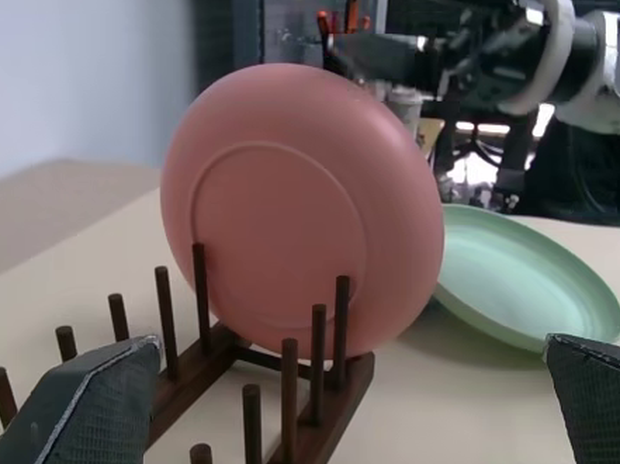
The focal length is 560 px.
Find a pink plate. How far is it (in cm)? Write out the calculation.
Location: (304, 187)
Opposite edges: (205, 91), (399, 332)
Size in the image = √((399 - 205)² + (332 - 91)²) = 309 px
Real size ≈ 17.9 cm
Distance = focal length × real size / size in the image = 560 × 17.9 / 309 = 32.4 cm
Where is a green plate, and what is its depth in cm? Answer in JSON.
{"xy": [509, 281], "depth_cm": 51.6}
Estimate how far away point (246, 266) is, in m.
0.351
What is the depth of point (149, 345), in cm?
9.8
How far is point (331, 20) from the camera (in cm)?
115.1
